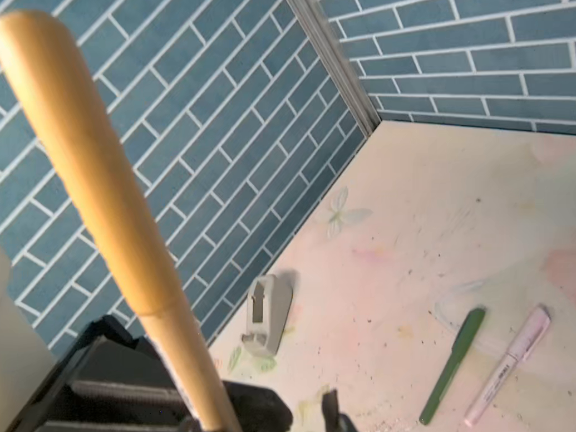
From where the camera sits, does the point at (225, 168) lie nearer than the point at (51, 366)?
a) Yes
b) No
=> b)
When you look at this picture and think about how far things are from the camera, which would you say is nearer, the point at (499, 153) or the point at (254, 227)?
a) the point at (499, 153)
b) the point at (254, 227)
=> a)
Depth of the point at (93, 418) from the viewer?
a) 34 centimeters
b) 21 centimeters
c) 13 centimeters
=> c)
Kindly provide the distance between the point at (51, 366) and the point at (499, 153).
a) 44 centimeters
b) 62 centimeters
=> b)
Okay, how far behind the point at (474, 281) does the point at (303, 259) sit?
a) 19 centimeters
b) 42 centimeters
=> a)
